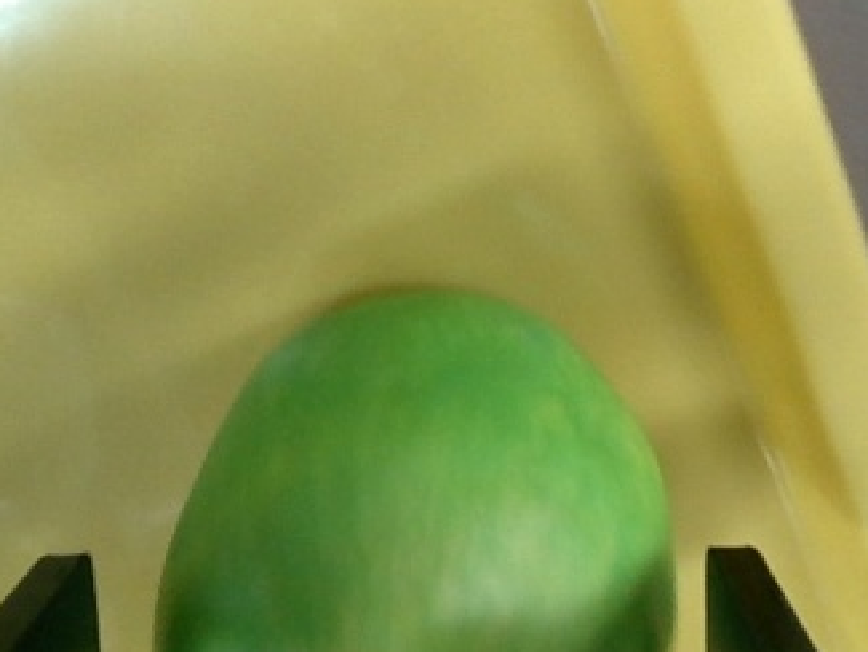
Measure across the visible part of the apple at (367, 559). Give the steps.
Real span ≈ 7.1 cm
Edges: (166, 559), (671, 559)
Apparent span = 671 − 166 = 505 px
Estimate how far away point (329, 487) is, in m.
0.13
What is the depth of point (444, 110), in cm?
17.2
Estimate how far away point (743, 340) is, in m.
0.18
